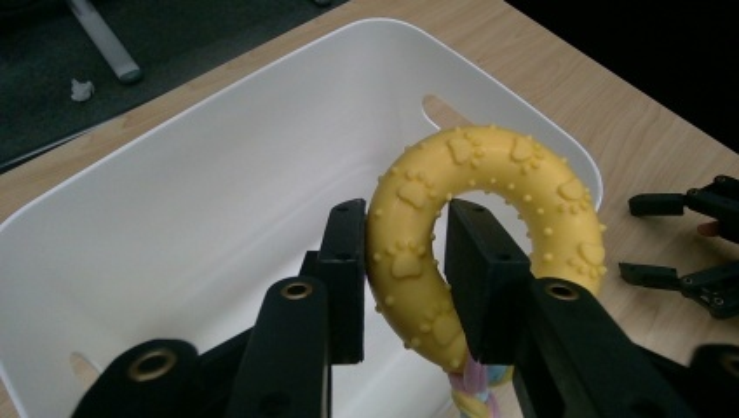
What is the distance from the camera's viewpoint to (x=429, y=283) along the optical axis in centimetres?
9.2

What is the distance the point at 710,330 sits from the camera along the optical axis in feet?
1.034

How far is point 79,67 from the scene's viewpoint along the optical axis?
1214 mm

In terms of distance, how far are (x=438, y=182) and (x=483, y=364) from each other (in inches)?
1.68

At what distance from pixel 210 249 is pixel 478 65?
1.164 ft

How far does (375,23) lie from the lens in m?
0.236

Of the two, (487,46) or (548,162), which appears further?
(487,46)

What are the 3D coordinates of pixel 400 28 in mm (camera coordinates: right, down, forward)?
(19, -114, 238)

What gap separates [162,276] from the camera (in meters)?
0.255

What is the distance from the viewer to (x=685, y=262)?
1.126 feet

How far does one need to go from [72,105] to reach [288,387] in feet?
4.775

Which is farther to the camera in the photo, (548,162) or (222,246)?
(222,246)

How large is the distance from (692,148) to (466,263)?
18.41 inches

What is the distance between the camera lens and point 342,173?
1.106 ft

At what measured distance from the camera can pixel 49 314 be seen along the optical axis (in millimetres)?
178

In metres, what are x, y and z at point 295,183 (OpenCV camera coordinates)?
(-0.061, -0.021, 0.308)

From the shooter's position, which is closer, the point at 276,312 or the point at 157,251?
the point at 276,312
